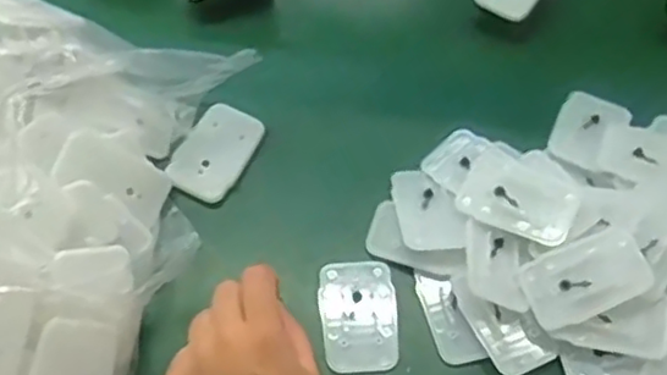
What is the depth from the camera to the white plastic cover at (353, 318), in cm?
46.5
